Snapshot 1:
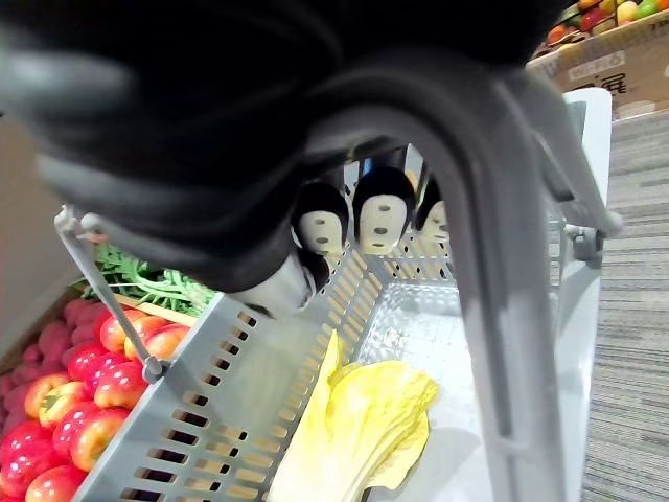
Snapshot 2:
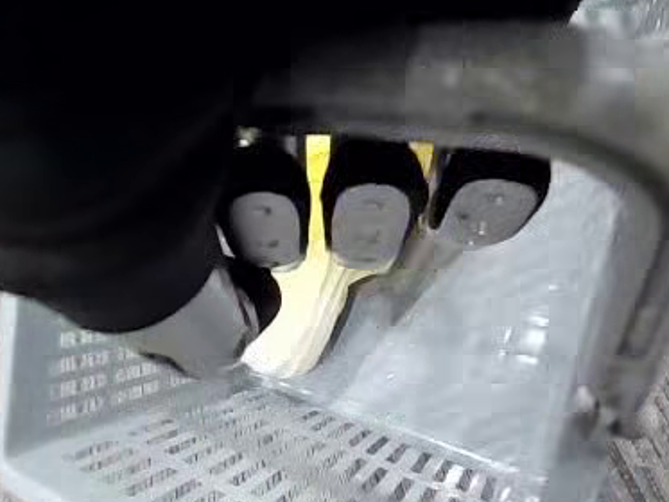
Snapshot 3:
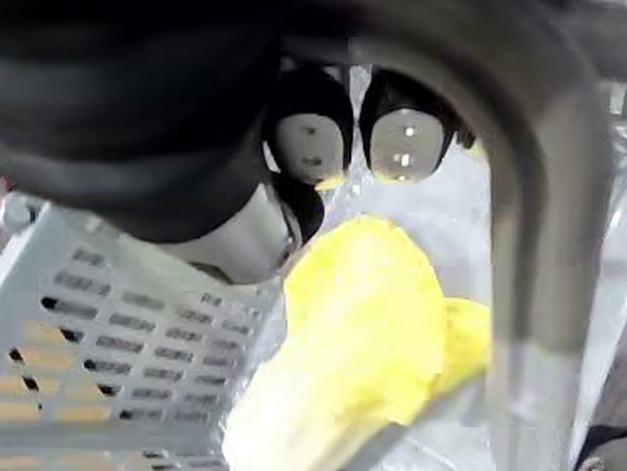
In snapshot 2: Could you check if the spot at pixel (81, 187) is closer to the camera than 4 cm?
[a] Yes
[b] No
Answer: b
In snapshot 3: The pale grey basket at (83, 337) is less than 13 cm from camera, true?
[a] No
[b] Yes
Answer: a
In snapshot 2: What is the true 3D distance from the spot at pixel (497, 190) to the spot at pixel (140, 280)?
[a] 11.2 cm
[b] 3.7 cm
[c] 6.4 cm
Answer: c
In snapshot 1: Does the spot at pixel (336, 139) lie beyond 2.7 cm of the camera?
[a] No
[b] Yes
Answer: b
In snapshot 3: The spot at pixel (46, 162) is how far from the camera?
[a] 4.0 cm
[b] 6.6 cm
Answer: b
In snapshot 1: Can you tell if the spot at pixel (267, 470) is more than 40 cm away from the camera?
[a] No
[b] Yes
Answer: a
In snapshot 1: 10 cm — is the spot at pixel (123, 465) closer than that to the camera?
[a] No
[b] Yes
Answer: a
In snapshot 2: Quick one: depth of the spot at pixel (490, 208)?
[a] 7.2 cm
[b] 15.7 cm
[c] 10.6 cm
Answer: c
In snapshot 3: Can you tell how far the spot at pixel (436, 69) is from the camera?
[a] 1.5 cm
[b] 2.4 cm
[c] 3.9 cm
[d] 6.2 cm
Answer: d
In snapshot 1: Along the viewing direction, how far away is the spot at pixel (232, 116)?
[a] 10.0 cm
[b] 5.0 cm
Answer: b
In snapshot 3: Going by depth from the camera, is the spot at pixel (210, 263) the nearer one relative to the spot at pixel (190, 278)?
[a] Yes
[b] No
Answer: a
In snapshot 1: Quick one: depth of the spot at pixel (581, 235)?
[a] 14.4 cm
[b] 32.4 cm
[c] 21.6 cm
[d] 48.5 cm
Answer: a
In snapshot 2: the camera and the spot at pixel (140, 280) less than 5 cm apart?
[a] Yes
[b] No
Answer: b
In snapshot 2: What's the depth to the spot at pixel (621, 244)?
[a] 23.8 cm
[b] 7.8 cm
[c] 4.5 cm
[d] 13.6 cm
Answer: b
